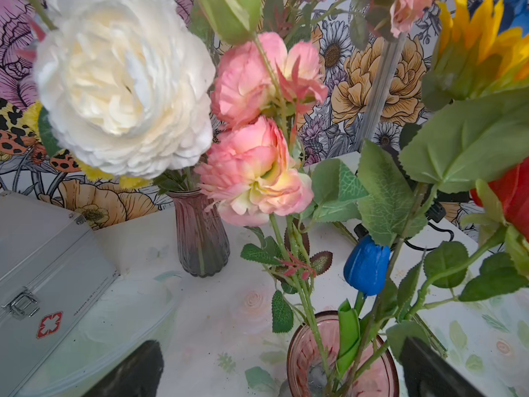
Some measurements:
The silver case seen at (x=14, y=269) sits 41.8 centimetres from the gripper's fingertips.
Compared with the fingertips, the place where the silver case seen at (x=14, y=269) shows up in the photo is higher.
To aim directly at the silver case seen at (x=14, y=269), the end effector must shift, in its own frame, down.
